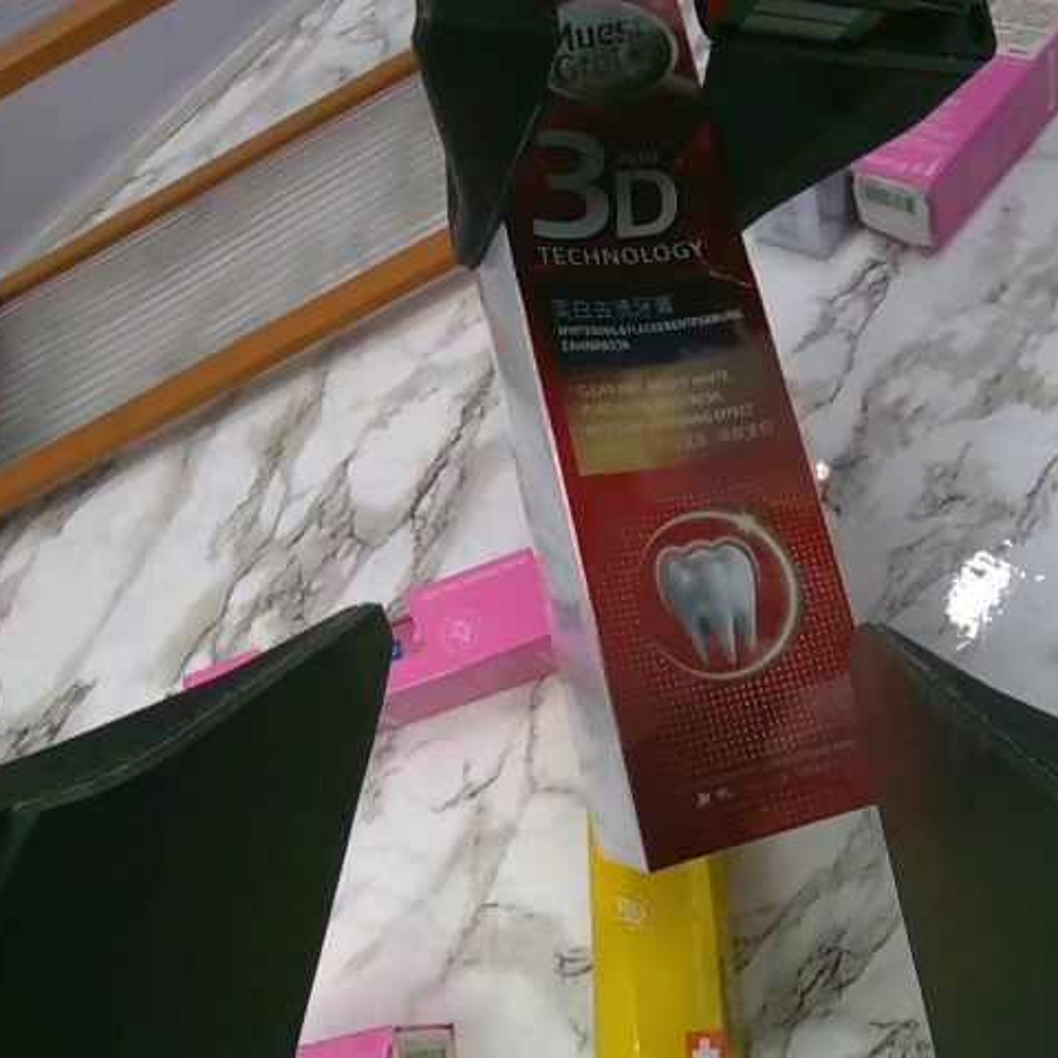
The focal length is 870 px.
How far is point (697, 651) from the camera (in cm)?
16.4
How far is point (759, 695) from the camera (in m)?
0.17
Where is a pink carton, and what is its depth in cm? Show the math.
Location: (470, 629)
Opposite edges: (437, 580), (477, 696)
Size in pixels = √((477 - 437)² + (696 - 580)²) = 123 px
True size ≈ 4.5 cm
Distance from the camera = focal length × true size / size in pixels = 870 × 4.5 / 123 = 31.8 cm
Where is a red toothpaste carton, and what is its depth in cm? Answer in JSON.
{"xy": [699, 611], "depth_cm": 16.7}
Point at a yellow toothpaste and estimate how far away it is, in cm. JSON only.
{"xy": [666, 975], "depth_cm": 22.8}
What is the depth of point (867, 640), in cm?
14.4
